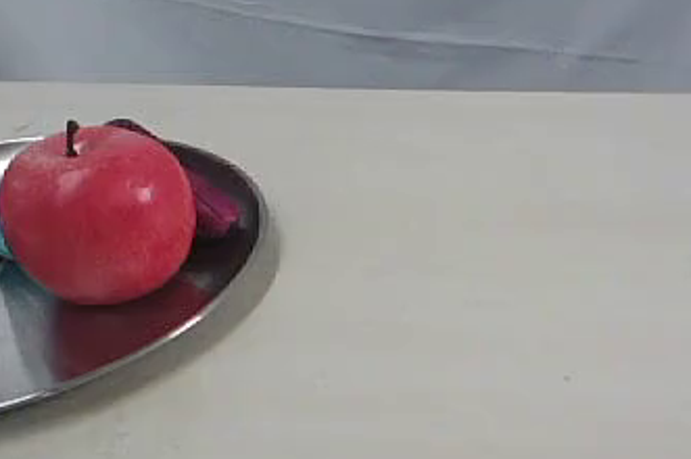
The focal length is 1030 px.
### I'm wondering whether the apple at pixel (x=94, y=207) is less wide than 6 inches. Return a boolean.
True

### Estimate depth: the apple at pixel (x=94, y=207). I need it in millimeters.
~436 millimeters

